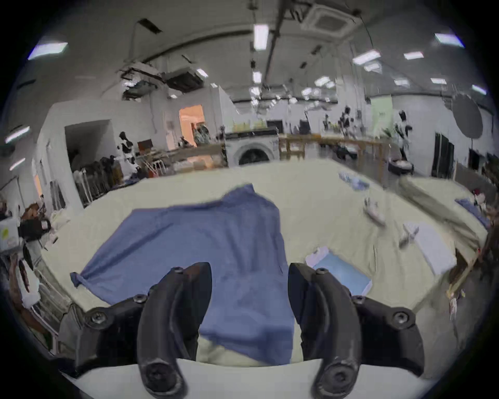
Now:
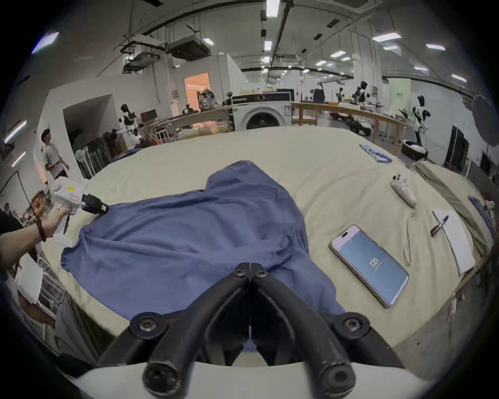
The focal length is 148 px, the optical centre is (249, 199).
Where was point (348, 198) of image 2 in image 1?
[322, 224]
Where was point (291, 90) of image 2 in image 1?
[280, 122]
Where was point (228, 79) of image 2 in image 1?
[220, 111]
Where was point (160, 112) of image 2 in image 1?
[156, 142]
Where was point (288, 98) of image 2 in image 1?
[276, 133]
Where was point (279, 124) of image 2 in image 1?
[268, 159]
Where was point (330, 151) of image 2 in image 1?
[311, 183]
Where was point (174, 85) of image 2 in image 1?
[170, 116]
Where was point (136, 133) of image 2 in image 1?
[133, 162]
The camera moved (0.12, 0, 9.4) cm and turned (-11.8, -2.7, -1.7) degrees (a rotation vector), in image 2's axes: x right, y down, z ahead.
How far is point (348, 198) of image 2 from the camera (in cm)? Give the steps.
Match in image 1: (322, 224)
Lens distortion: too large to triangulate
Depth by eye ≈ 29.3 cm
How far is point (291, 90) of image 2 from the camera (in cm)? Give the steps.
Match in image 1: (280, 122)
Lens distortion: too large to triangulate
Depth by eye ≈ 597.9 cm
